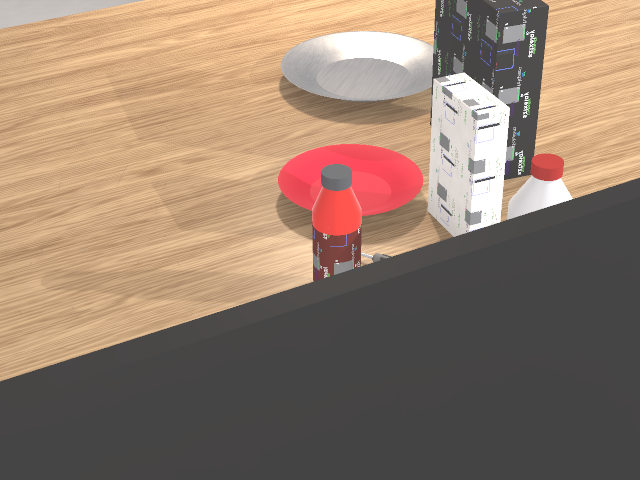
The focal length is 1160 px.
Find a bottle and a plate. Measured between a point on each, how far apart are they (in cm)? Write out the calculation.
Bottle: pixel (336, 224), depth: about 112.6 cm
Plate: pixel (360, 65), depth: about 166.0 cm
Offset in the image plane: about 23.8 cm
Depth offset = 166.0 - 112.6 = 53.4 cm
Straight-line distance = sqrt(offset in the image plane^2 + depth offset^2) = sqrt(23.8^2 + 53.4^2) = 58.5 cm
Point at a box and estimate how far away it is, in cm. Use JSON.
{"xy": [497, 61], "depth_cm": 129.6}
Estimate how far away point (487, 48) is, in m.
1.310
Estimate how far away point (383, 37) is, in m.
1.702
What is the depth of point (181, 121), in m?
1.528
